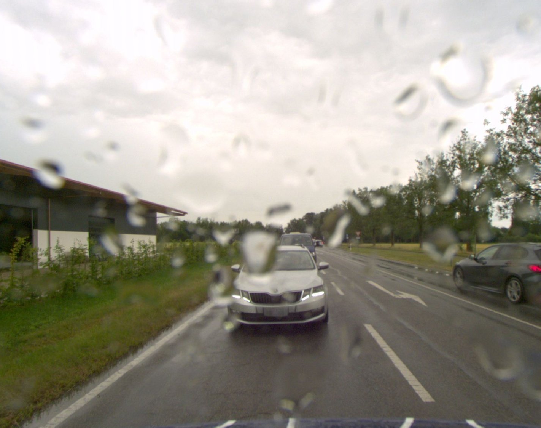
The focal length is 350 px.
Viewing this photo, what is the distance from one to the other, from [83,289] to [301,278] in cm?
932

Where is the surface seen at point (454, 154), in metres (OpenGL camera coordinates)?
(18.23, 5.67, -33.50)

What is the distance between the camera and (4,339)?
7418mm

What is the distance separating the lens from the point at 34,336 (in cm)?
775

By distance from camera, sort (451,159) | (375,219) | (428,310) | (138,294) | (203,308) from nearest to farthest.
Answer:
(428,310) < (203,308) < (138,294) < (451,159) < (375,219)

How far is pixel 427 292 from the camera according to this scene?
10.1 m

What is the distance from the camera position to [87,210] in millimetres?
41540

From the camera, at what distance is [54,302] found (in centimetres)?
1065

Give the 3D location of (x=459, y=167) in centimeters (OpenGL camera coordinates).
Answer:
(1961, 464, -3491)

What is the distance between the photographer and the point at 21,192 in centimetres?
3206

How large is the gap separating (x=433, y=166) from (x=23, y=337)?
39169 mm

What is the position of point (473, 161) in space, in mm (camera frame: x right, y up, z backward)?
(19996, 5044, -33189)

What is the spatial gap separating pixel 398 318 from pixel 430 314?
2.53 feet

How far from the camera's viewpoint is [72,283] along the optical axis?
37.4 ft

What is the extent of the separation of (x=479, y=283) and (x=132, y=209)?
166 feet

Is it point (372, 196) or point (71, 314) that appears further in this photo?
point (372, 196)

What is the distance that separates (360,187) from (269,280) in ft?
242

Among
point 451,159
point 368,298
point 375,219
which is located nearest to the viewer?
point 368,298

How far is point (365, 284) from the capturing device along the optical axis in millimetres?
11868

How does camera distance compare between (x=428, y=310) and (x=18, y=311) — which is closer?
(x=428, y=310)

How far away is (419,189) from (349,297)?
150ft

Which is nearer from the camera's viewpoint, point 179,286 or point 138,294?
point 138,294

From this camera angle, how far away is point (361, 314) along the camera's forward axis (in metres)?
7.28
